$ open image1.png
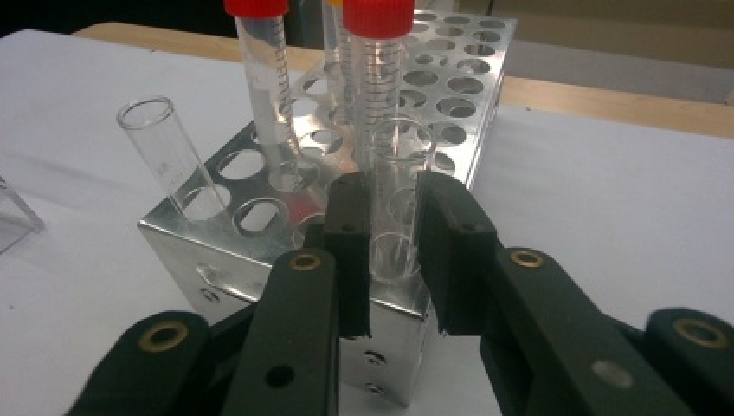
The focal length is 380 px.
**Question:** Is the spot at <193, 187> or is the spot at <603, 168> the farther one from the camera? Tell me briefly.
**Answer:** It's the spot at <603, 168>.

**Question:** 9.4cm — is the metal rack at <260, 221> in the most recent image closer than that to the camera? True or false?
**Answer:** false

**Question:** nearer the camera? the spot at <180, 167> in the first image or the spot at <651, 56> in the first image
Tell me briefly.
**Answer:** The spot at <180, 167> in the first image is closer.

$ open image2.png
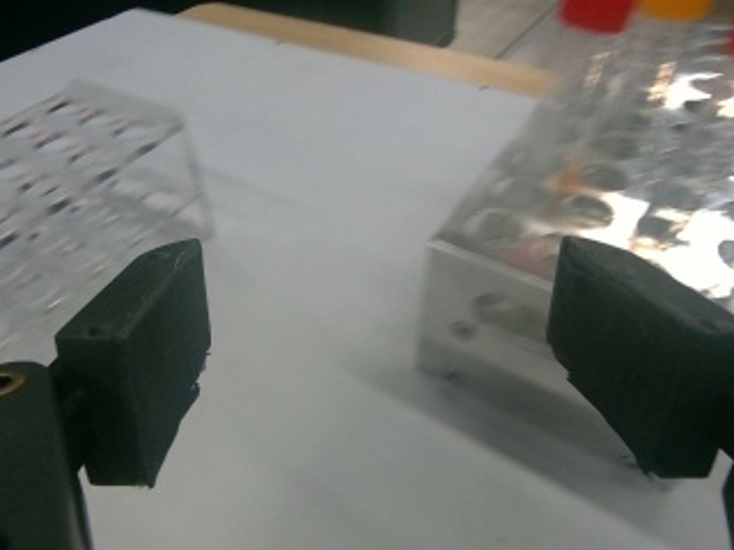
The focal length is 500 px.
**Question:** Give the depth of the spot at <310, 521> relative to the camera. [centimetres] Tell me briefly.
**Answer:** About 17.1cm from the camera.

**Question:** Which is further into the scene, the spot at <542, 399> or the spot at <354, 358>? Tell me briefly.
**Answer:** Looks like the spot at <354, 358>.

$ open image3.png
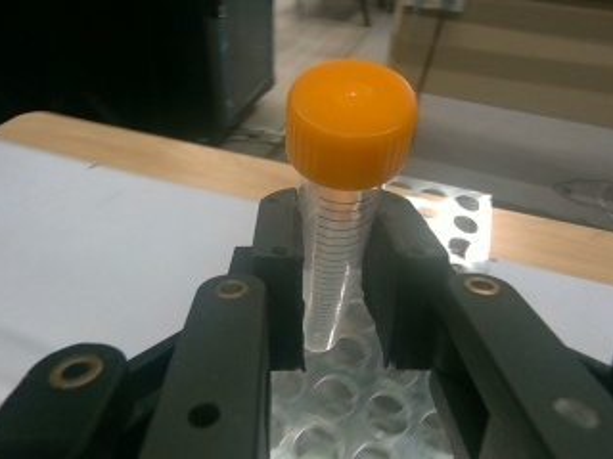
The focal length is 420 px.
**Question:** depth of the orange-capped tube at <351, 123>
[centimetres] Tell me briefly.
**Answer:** About 5.5cm.

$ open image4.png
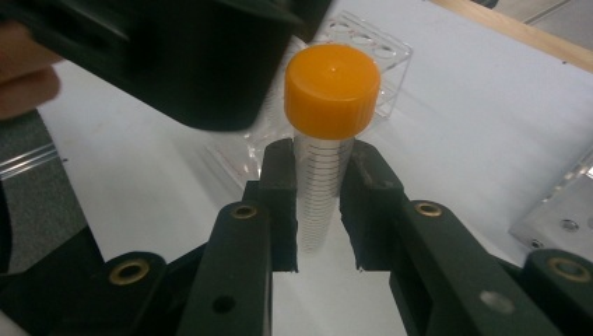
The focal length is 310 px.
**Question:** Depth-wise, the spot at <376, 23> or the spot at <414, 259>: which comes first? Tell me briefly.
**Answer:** Pretty sure it's the spot at <414, 259>.

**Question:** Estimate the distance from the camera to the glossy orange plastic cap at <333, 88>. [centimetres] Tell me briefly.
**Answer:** Around 5.5cm.

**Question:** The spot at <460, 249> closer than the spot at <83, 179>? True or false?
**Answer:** true

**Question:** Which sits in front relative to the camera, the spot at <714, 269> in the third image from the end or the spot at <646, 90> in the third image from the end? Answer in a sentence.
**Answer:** The spot at <714, 269> in the third image from the end is closer to the camera.

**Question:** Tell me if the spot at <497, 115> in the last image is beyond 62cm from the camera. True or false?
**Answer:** false

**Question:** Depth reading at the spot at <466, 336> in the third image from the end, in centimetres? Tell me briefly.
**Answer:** Roughly 18.4cm from the viewpoint.

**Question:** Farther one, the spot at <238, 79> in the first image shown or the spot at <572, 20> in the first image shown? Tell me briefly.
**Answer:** That's the spot at <572, 20> in the first image shown.

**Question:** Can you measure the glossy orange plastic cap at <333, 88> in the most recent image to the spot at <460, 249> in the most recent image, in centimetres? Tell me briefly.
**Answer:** ~4.0cm

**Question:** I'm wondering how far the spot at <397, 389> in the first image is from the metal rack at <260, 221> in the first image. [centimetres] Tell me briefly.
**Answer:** The distance is about 8.1cm.

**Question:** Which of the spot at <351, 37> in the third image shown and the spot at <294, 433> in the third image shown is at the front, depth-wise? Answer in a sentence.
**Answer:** The closer one is the spot at <294, 433> in the third image shown.

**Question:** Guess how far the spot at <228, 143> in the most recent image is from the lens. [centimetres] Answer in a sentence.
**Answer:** The spot at <228, 143> in the most recent image sits about 26.7cm away.

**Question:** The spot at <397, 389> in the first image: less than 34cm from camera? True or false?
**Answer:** true

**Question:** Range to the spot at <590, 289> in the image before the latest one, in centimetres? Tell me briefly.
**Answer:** Roughly 33.2cm.

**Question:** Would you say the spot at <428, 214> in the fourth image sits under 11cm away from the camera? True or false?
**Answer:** true

